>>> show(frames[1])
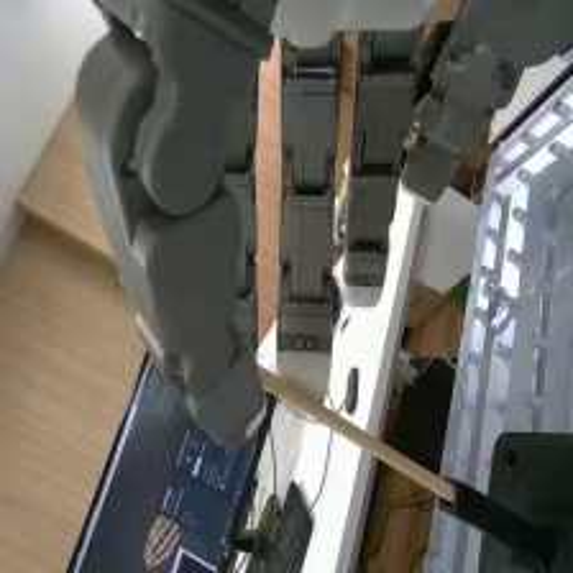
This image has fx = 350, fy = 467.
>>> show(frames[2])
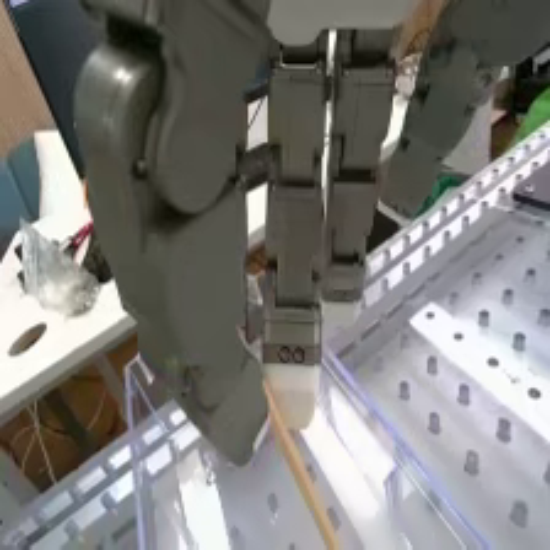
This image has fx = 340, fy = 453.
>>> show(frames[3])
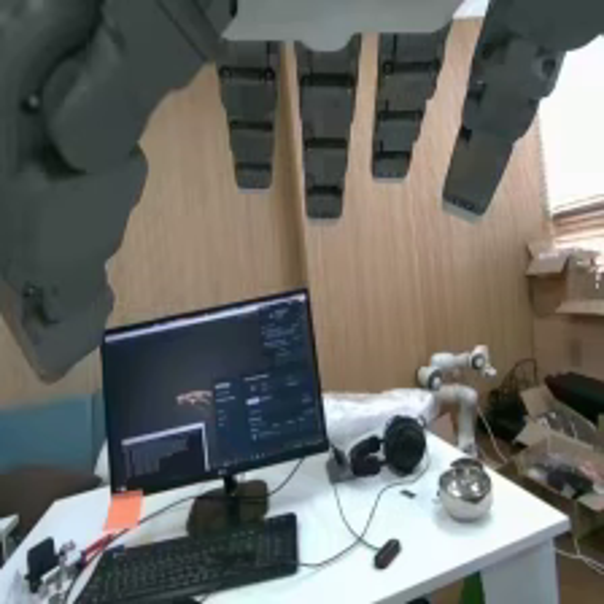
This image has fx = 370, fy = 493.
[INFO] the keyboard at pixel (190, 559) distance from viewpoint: 76.6cm
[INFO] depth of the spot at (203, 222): 254.8cm
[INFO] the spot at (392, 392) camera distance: 118.7cm
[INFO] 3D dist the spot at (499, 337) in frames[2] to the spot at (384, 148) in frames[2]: 48.6cm
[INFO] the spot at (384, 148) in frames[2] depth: 65.6cm
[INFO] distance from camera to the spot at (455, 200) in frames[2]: 34.9cm
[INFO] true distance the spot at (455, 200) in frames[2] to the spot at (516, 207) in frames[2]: 5.5cm
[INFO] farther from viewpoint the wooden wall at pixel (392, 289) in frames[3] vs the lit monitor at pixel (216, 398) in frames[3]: the wooden wall
